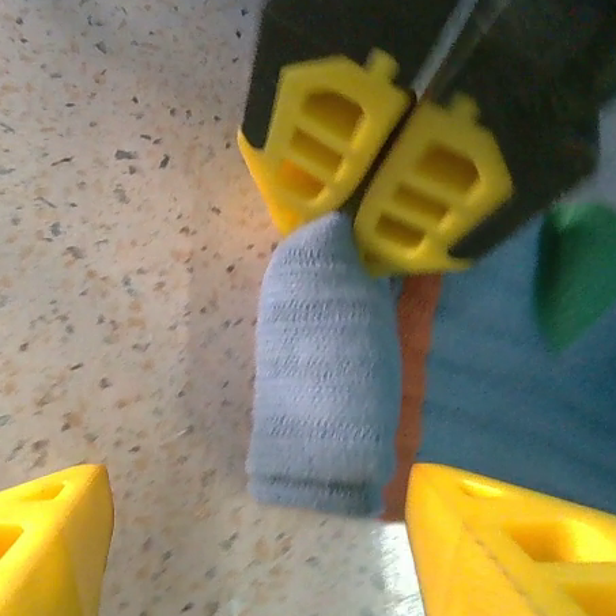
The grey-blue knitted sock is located 23 millimetres from the end effector's fingertips.
